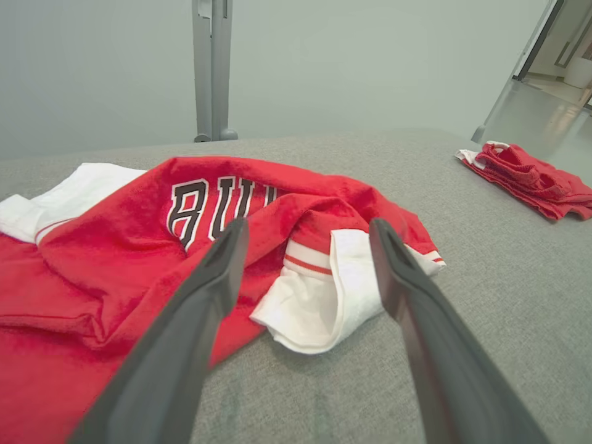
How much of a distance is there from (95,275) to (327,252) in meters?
0.145

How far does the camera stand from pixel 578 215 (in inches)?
15.75

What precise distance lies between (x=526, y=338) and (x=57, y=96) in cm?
66.4

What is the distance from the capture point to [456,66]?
81.5 cm

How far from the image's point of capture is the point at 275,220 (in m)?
0.195

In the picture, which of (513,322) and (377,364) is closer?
(377,364)

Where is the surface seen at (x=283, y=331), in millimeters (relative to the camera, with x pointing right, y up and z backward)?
(-7, -65, -180)

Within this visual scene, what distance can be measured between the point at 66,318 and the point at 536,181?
50.5 centimetres

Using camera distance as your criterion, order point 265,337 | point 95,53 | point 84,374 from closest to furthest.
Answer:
point 84,374
point 265,337
point 95,53

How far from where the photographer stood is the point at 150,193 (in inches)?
8.04

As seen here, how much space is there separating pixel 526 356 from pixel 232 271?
0.235 m

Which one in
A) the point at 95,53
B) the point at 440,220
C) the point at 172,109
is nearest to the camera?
the point at 440,220

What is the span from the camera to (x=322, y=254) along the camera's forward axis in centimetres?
19.9

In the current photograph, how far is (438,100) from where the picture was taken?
0.867m

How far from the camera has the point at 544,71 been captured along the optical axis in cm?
331.4

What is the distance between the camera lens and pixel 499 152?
0.427 metres

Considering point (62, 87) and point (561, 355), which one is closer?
point (561, 355)

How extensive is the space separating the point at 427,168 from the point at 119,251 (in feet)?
1.274

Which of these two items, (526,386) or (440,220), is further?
(440,220)

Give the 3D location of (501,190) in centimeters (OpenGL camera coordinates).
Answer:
(28.9, 4.5, -41.2)

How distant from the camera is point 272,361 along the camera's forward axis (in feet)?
0.592

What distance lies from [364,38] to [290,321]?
2.279ft

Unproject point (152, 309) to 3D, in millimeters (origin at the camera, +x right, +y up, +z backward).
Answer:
(-77, -47, -163)
